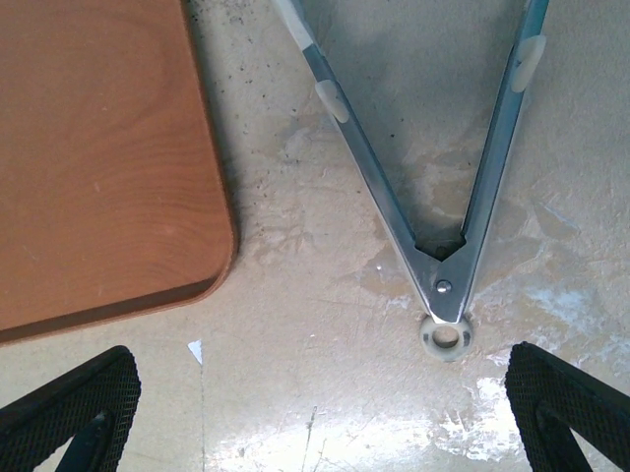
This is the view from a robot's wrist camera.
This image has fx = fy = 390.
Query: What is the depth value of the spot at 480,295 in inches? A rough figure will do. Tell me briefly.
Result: It's roughly 7 inches from the lens.
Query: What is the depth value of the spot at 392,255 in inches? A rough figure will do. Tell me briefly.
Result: It's roughly 7 inches from the lens.
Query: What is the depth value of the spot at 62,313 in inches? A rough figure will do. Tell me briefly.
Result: It's roughly 10 inches from the lens.
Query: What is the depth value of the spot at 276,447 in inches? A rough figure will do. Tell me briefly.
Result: It's roughly 8 inches from the lens.
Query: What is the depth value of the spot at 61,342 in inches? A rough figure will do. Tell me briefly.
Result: It's roughly 10 inches from the lens.
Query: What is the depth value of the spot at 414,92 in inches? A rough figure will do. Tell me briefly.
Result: It's roughly 7 inches from the lens.
